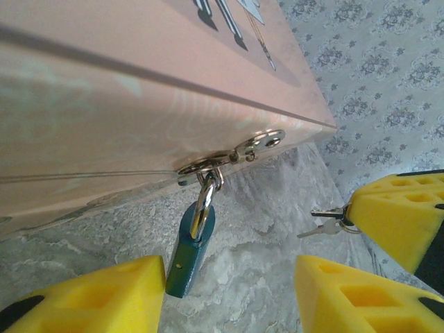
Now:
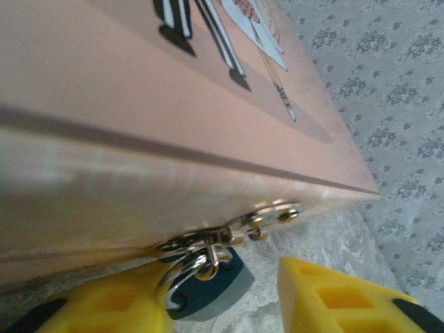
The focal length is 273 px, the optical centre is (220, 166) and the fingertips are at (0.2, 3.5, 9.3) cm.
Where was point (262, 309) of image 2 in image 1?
[241, 246]
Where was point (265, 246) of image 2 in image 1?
[243, 196]
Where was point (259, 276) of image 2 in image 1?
[238, 219]
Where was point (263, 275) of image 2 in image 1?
[242, 219]
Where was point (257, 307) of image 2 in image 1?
[236, 244]
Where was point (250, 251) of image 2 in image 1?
[230, 198]
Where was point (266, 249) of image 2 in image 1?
[245, 198]
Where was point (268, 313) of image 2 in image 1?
[246, 249]
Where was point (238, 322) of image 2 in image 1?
[220, 253]
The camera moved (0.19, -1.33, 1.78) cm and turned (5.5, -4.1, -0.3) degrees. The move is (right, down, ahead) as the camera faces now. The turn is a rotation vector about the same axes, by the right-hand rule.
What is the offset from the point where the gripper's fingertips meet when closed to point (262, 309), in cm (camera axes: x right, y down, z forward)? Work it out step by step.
In image 1: (241, 246)
Lens distortion: small
With the camera's turn undone = (241, 246) rotated by (-5.5, 4.1, 0.3) degrees = (261, 276)
Disparity in y = 276 - 309 = -33 px
Pixels from centre = 276 - 166 = 110 px
Depth = (focal length * move down - pixels from centre * move ahead) / disparity = (273 * (-1.33) - 110 * 1.78) / (-33) = (-363.09 - 195.8) / (-33) = -558.89 / (-33) = 16.9 cm
Right of the camera = (x - centre x) * depth / focal length = (262 - 220) * 16.9 / 273 = 2.6 cm
Down from the camera = (y - centre y) * depth / focal length = (309 - 166) * 16.9 / 273 = 8.9 cm
From the fingertips = (right, down, depth) - fingertips = (2.6, 8.9, 16.9) - (0.2, 3.5, 9.3) = (2.4, 5.4, 7.6) cm
Would closing now pinch that exact spot? no
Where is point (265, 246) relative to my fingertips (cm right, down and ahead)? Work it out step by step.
In image 1: (243, 196)
Lens distortion: small
With the camera's turn undone = (243, 196) rotated by (-5.5, 4.1, 0.3) degrees = (263, 223)
Disparity in y = 223 - 246 = -23 px
Pixels from centre = 223 - 166 = 57 px
Depth = (focal length * move down - pixels from centre * move ahead) / disparity = (273 * (-1.33) - 57 * 1.78) / (-23) = (-363.09 - 101.46) / (-23) = -464.55 / (-23) = 20.2 cm
Right of the camera = (x - centre x) * depth / focal length = (265 - 220) * 20.2 / 273 = 3.3 cm
Down from the camera = (y - centre y) * depth / focal length = (246 - 166) * 20.2 / 273 = 5.9 cm
From the fingertips = (right, down, depth) - fingertips = (3.3, 5.9, 20.2) - (0.2, 3.5, 9.3) = (3.1, 2.4, 10.9) cm
Would closing now pinch that exact spot? no
